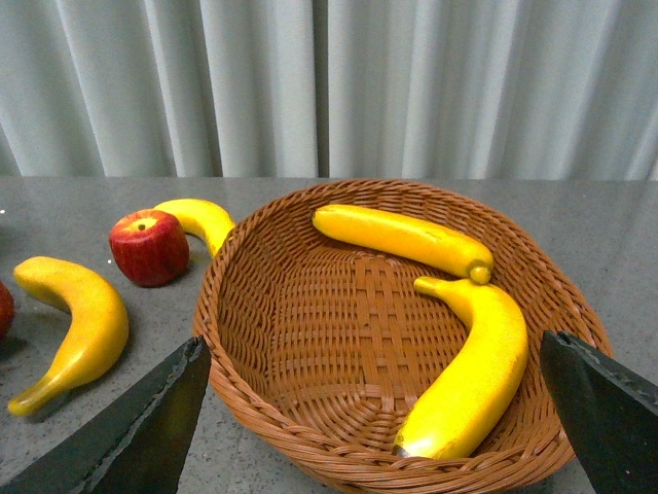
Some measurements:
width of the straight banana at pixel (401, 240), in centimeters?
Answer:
About 3.9 cm.
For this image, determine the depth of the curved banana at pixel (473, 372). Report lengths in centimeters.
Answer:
About 23.5 cm.
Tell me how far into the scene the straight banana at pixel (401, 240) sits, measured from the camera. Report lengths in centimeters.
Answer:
About 38.6 cm.
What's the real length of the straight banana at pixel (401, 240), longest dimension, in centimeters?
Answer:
About 17.5 cm.
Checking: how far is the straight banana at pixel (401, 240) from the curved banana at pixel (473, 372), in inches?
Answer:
About 6.8 in.
